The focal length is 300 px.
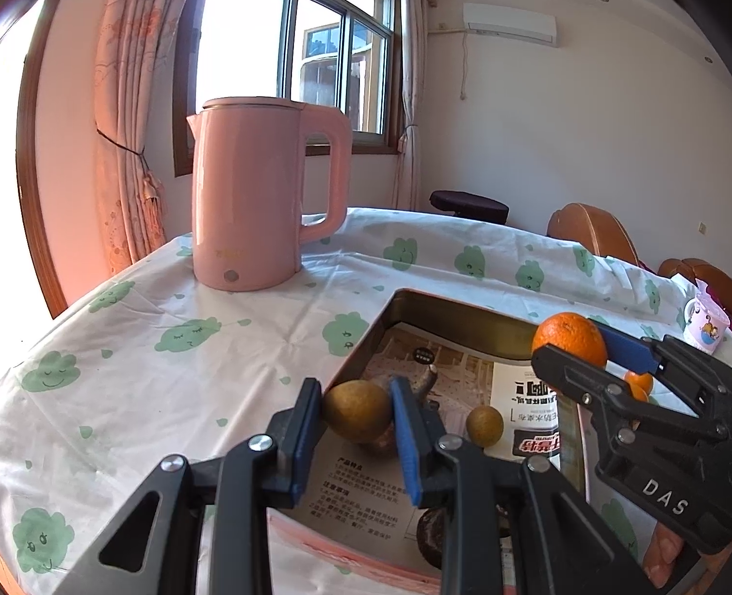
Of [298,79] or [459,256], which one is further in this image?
[298,79]

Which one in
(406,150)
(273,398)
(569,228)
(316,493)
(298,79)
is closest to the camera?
(316,493)

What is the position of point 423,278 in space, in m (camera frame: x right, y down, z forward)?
(0.071, -0.024, 0.359)

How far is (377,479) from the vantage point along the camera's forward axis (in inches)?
5.63

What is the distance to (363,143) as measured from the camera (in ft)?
5.882

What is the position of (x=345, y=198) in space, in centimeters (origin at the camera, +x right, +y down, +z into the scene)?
(-2.4, -11.8, 34.2)

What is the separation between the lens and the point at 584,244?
116.0cm

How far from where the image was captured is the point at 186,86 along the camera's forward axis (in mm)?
662

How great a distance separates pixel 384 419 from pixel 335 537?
0.243ft

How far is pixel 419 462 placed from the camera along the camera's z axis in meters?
0.070

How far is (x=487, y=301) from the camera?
32.9 centimetres

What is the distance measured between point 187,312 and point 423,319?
23.4cm

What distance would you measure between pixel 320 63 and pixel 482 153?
1484 millimetres

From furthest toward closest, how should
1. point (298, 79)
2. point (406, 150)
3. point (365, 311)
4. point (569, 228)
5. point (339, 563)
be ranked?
point (406, 150)
point (569, 228)
point (298, 79)
point (365, 311)
point (339, 563)

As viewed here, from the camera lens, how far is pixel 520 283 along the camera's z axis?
1.234 ft

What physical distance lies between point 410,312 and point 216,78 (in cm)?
121.5

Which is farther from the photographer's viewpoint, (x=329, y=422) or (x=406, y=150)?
(x=406, y=150)

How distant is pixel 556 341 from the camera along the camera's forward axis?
0.123 metres

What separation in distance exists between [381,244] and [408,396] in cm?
31.0

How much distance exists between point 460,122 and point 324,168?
140.7 cm

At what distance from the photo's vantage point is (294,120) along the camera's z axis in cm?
26.4

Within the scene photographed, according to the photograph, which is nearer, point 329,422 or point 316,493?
point 329,422

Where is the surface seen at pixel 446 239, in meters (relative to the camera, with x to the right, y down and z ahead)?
(0.110, -0.081, 0.394)
